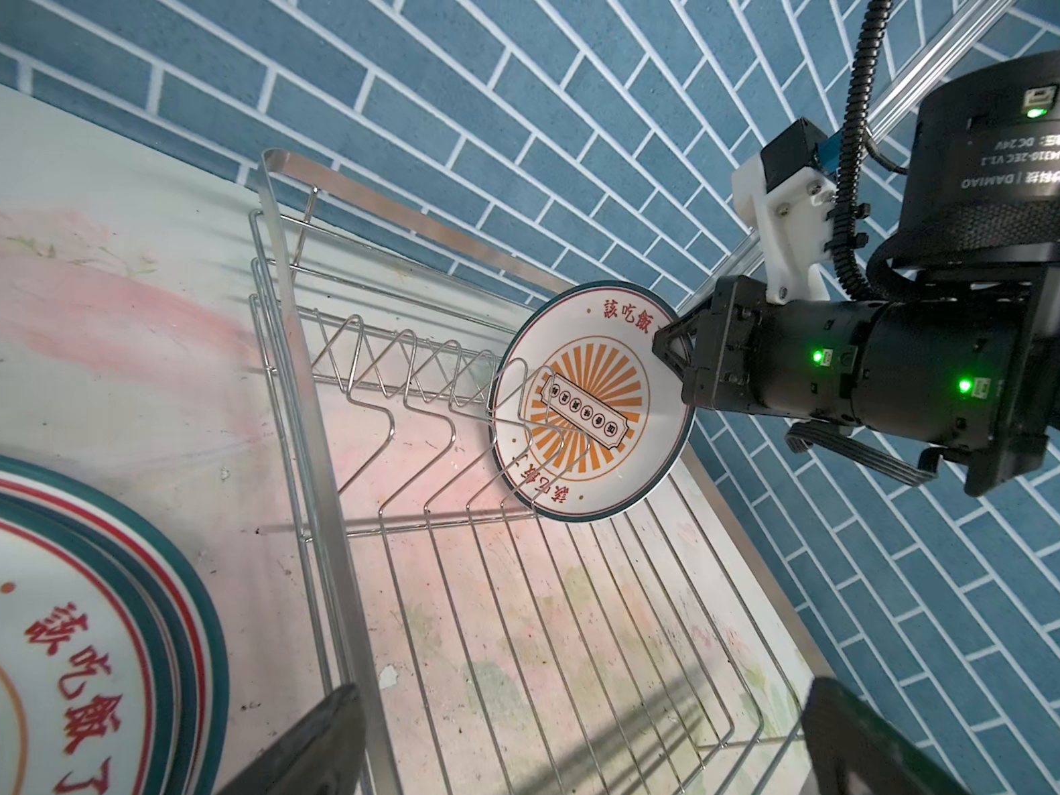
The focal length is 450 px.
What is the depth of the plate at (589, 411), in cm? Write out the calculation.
True span ~ 16.7 cm
Opposite edges: (568, 291), (608, 515)
Span in the image = sqrt((608 - 568)**2 + (515 - 291)**2) = 228 px
Depth = focal length * true span / span in the image = 450 * 16.7 / 228 = 33.0 cm
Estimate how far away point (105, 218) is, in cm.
28.9
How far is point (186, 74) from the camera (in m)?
0.345
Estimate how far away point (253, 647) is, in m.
0.211
